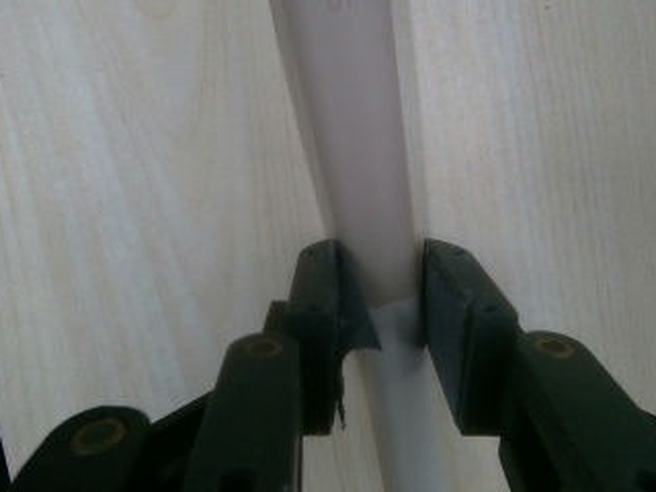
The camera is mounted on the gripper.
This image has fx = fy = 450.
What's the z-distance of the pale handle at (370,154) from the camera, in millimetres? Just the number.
90
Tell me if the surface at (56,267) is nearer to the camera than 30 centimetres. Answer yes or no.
Yes
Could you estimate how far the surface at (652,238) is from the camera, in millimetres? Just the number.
113
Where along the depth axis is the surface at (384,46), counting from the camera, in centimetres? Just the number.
9.5
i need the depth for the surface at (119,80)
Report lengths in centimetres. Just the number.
11.3
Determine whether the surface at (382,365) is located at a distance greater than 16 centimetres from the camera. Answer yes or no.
No
